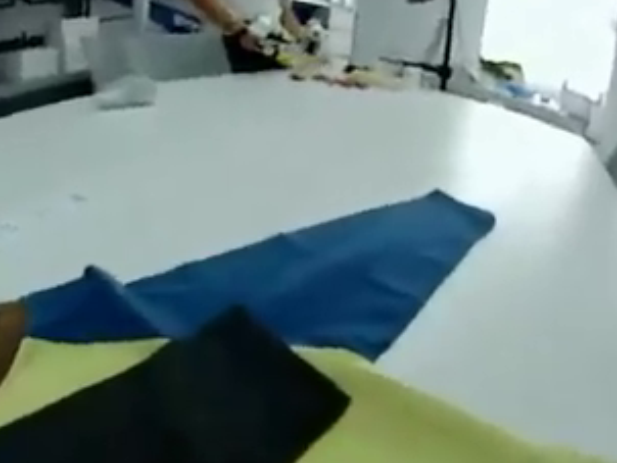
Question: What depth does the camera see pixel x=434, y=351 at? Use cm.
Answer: Roughly 24.1 centimetres

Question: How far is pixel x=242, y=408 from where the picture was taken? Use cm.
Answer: Roughly 17.9 centimetres

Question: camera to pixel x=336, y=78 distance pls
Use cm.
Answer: Roughly 140.5 centimetres

